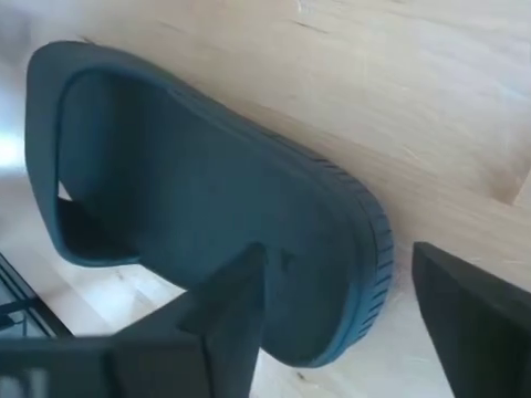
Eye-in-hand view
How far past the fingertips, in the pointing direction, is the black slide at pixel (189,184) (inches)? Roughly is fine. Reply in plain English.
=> For the fingertips to be even with the black slide at pixel (189,184), the arm must advance 3 in.
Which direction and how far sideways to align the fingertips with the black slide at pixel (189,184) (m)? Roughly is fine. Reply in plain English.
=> The lateral shift required before the jaws line up with the black slide at pixel (189,184) is 0.07 m to the left.
